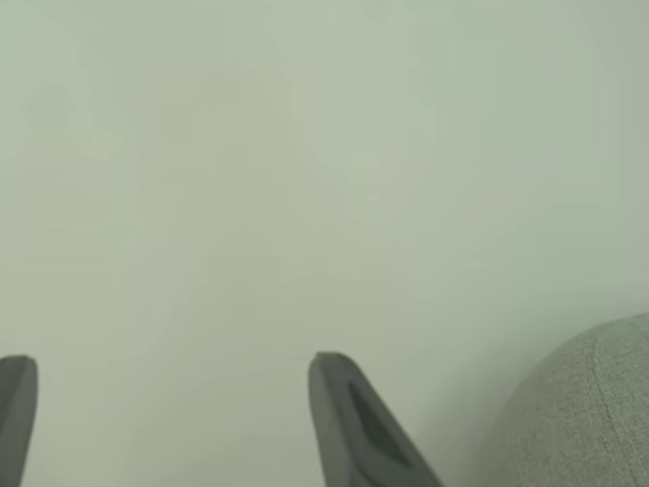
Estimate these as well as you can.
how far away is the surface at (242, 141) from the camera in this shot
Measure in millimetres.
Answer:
422 millimetres.
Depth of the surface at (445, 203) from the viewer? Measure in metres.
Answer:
0.43 metres.
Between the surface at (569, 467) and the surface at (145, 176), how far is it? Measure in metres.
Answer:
0.29 metres.
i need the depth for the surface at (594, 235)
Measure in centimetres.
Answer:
43 centimetres.
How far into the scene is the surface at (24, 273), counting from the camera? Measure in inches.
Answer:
18 inches.
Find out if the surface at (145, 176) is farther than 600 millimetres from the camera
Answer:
No.
